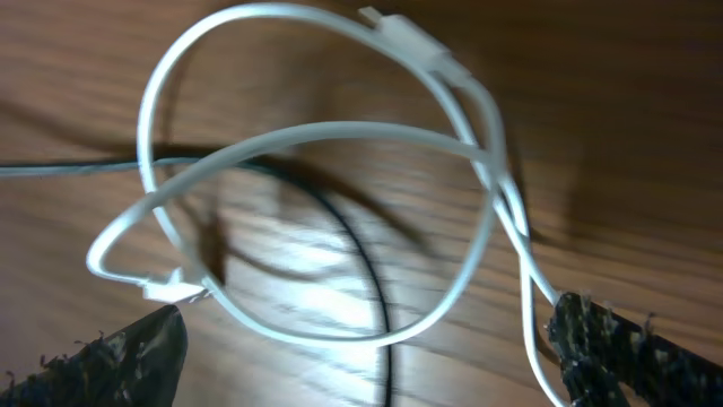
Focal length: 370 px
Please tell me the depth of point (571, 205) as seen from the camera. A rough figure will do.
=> 11 centimeters
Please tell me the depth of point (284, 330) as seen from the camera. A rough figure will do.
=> 14 centimeters
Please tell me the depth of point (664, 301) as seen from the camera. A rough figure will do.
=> 11 centimeters
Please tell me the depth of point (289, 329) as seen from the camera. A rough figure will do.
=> 14 centimeters
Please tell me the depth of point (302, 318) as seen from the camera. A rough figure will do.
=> 14 centimeters
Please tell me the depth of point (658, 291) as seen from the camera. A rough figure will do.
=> 11 centimeters
